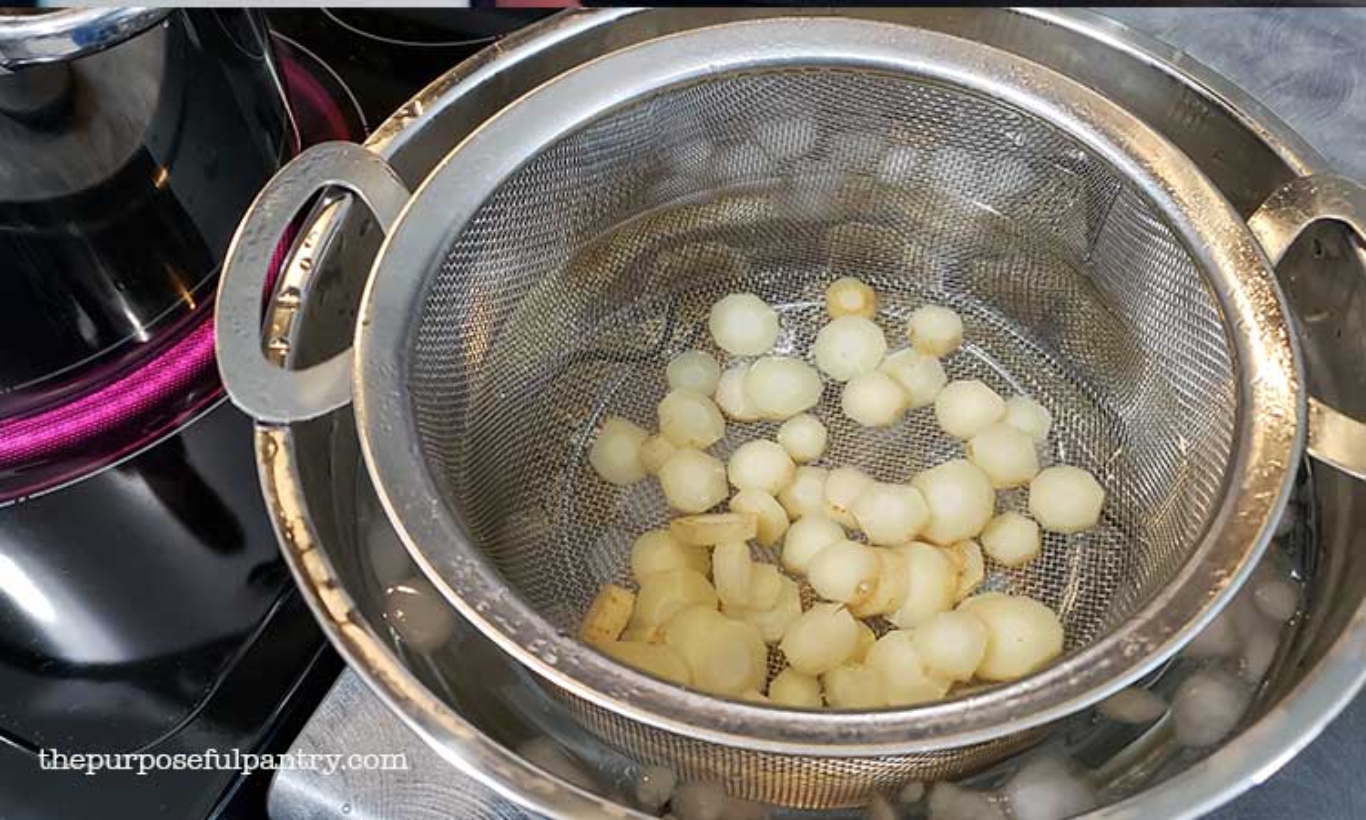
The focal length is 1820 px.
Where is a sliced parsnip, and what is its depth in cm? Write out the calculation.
Pixel: (1015, 635)
Opposite edges: (978, 596), (1042, 666)
Apparent size = sqrt((1042 - 978)^2 + (666 - 596)^2) = 95 px
Physical size ≈ 2.4 cm
Depth = focal length * physical size / apparent size = 1820 * 2.4 / 95 = 46.0 cm
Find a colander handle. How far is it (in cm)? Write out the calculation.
Pixel: (252, 277)
Opposite edges: (252, 416), (332, 143)
Apparent size = sqrt((332 - 252)^2 + (416 - 143)^2) = 284 px
Physical size ≈ 6.9 cm
Depth = focal length * physical size / apparent size = 1820 * 6.9 / 284 = 44.2 cm
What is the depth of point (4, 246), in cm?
43.1
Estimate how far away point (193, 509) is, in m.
0.487
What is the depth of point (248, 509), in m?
0.491
